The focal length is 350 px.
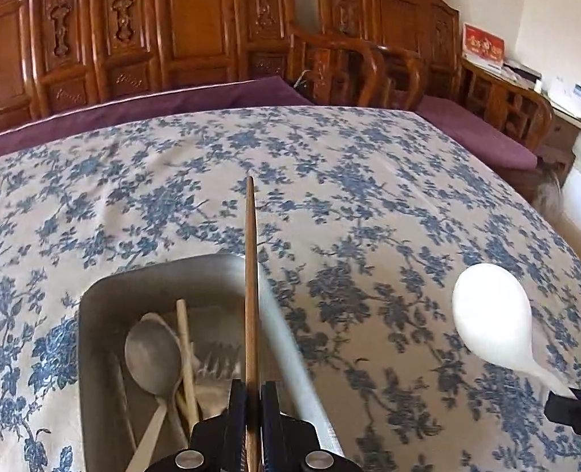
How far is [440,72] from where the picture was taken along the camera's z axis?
139.4cm

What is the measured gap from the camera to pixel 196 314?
0.824 feet

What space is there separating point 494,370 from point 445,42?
1599mm

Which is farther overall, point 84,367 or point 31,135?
point 31,135

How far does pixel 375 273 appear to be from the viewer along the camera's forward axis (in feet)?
1.045

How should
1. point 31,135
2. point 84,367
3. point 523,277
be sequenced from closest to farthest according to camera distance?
point 84,367, point 523,277, point 31,135

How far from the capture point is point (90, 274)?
28.0 cm

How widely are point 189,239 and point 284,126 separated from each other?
321 millimetres

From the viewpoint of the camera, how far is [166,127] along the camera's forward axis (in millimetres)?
539

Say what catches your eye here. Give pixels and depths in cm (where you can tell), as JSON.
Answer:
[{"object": "table stand carved wooden chairs", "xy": [198, 19], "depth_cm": 103.2}, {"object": "grey metal spoon", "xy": [152, 355], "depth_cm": 20.2}, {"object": "blue-flowered tablecloth", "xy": [27, 236], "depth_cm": 31.4}, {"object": "metal tin", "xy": [95, 373], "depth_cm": 17.6}, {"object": "brown wooden chopstick", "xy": [252, 316]}, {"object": "fork", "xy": [218, 364], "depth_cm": 22.3}]

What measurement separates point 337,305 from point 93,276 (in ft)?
0.712

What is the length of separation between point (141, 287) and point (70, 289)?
0.101 metres

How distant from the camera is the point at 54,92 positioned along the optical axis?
0.948 metres

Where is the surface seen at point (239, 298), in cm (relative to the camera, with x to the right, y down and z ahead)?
(-3.8, 4.7, 25.7)

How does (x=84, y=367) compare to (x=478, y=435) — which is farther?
(x=478, y=435)

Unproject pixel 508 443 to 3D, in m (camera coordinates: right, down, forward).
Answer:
(0.175, 0.146, 0.196)

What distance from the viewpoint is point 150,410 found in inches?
7.55

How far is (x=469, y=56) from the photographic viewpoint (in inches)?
55.22
